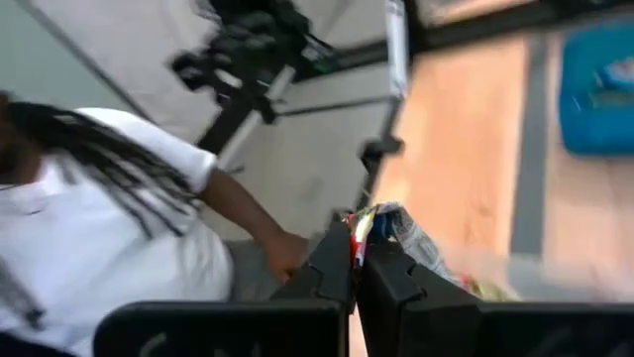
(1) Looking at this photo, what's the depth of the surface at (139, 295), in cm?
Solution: approx. 47.6 cm
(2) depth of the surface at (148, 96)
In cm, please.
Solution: approx. 192.5 cm
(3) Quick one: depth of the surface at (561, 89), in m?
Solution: approx. 0.295 m
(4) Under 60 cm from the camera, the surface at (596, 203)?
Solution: yes
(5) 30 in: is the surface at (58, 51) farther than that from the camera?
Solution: yes
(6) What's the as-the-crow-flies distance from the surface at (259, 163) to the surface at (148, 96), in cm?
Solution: approx. 77.3 cm
